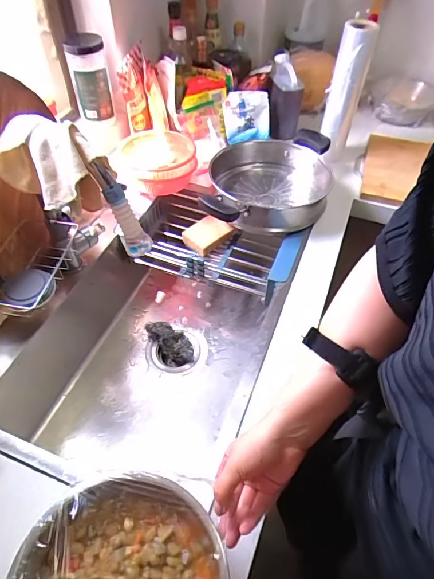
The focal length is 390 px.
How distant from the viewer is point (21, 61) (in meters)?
0.914

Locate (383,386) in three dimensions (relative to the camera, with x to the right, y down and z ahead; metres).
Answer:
(0.143, 0.083, 0.335)

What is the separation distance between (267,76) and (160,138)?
33.2 centimetres

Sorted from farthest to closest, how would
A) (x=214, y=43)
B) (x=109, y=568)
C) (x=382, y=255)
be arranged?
(x=214, y=43) → (x=109, y=568) → (x=382, y=255)

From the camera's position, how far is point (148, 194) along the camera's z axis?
0.894 metres

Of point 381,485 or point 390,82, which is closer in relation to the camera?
point 381,485

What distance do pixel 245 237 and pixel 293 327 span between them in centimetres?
24.6

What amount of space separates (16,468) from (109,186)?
0.408 m

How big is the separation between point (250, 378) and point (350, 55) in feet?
2.252

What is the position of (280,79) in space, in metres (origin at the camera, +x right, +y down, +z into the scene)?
(0.163, -0.540, 1.011)

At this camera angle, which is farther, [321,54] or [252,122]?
[321,54]

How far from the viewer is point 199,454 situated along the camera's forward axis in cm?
70.7

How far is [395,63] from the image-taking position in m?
1.112

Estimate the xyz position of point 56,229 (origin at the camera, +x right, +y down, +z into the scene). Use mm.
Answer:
(-286, -106, 691)

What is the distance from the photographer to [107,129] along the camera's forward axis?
93.6cm

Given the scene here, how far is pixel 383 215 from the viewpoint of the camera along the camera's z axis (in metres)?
0.905

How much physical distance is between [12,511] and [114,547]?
0.534 ft

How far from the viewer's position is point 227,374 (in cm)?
82.6

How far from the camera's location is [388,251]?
1.191 feet

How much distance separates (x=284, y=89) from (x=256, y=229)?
40.5 cm

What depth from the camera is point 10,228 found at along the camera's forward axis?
641 mm

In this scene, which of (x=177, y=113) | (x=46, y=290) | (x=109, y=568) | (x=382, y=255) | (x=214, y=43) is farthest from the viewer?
(x=214, y=43)

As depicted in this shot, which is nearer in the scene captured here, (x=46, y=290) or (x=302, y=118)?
(x=46, y=290)
